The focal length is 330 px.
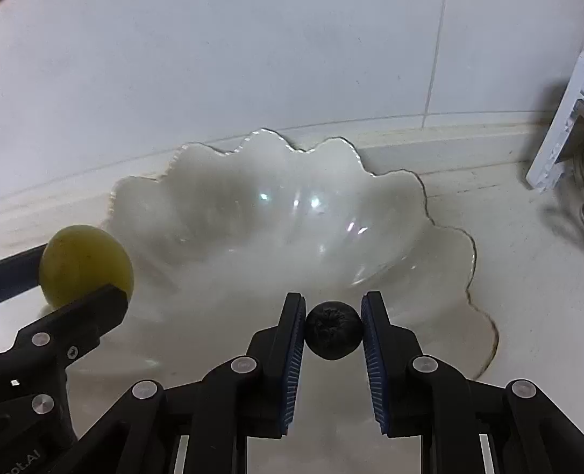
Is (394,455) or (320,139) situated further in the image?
(320,139)

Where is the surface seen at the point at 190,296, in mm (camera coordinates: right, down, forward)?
(-81, 48, 253)

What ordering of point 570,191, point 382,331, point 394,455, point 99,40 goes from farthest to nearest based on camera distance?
1. point 570,191
2. point 99,40
3. point 394,455
4. point 382,331

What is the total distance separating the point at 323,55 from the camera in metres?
0.223

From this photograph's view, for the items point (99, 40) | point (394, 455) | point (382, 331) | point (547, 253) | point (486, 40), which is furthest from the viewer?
point (547, 253)

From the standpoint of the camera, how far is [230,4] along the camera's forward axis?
18.3 centimetres

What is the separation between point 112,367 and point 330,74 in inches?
10.89

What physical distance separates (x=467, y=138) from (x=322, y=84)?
0.157 m

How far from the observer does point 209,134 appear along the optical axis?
0.888 ft

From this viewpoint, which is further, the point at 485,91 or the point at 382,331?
the point at 485,91

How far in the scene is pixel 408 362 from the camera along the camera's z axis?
0.233ft

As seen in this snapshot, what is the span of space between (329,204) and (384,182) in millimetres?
48

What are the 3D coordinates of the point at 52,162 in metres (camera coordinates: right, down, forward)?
(-0.241, -0.067, 0.261)

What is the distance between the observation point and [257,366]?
73mm

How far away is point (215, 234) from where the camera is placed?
27.6 cm

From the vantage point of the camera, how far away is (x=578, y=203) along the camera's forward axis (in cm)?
27.0

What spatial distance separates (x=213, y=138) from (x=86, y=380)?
0.716 ft

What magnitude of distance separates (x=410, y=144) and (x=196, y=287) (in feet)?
0.745

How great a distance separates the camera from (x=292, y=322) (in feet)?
0.319

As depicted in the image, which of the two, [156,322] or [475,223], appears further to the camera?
[475,223]

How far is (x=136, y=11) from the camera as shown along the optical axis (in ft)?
0.569

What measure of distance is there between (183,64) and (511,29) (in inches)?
10.97

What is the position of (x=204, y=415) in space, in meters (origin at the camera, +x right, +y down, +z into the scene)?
(-0.018, 0.035, 0.057)
